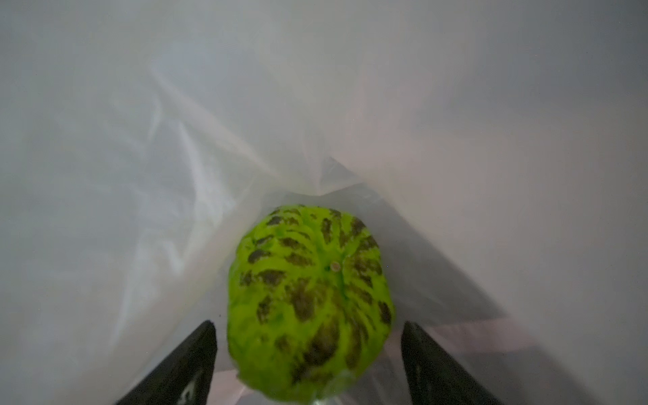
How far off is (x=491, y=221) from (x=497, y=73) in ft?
0.27

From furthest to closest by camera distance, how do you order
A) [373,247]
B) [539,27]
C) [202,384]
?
[539,27] → [373,247] → [202,384]

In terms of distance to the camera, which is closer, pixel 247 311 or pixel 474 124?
pixel 247 311

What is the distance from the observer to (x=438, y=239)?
0.11 m

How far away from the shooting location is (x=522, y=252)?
0.324 feet

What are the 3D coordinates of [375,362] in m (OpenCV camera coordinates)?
(0.032, 0.073, 0.110)

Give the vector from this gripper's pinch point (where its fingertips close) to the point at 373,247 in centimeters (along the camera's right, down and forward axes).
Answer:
(3.0, -3.1, 1.0)

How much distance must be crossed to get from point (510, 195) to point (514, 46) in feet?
0.28

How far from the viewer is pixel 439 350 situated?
0.07 meters

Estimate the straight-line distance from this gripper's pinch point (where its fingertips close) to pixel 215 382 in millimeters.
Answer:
87

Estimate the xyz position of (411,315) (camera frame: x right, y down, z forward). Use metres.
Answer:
(0.049, 0.051, 0.110)

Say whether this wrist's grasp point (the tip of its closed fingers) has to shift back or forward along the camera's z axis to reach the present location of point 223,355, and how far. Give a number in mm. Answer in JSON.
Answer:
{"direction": "forward", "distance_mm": 48}

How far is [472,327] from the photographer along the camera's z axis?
98 mm

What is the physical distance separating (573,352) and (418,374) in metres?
0.06

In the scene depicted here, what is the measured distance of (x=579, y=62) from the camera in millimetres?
111

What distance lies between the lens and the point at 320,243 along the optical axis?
99 millimetres

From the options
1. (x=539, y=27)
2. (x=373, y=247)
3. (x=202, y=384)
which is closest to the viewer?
(x=202, y=384)

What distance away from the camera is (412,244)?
11.9 cm

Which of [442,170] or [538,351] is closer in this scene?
[538,351]

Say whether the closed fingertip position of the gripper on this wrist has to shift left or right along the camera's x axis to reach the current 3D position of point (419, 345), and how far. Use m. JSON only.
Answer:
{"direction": "right", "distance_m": 0.039}

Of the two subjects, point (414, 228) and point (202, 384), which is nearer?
point (202, 384)

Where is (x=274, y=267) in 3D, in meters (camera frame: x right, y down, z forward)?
(-0.014, 0.024, 0.089)

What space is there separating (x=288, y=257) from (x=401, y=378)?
7.6 cm

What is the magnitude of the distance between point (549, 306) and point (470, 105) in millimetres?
98

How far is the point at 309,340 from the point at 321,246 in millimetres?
34

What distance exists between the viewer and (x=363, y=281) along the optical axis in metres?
0.09

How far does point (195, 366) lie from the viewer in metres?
0.08
